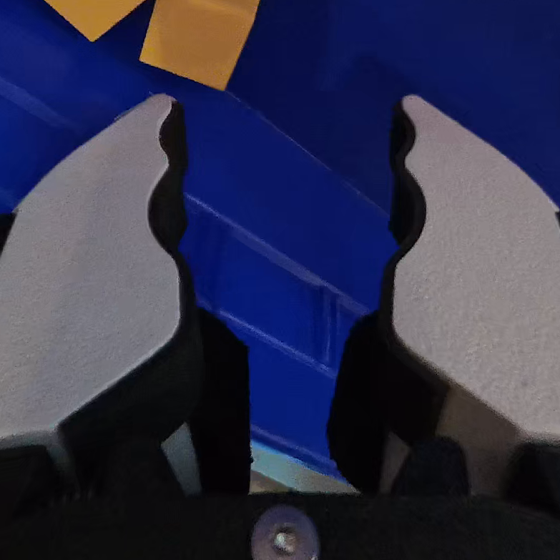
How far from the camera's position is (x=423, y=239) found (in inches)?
3.41

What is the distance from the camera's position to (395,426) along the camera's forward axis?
0.08m

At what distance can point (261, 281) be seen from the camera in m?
0.18

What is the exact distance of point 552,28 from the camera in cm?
16.1

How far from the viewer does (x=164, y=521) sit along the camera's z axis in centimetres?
5.8

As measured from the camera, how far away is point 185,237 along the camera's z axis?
0.523ft

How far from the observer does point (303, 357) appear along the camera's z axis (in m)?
0.18

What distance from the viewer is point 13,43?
136 mm

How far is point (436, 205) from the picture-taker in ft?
0.30
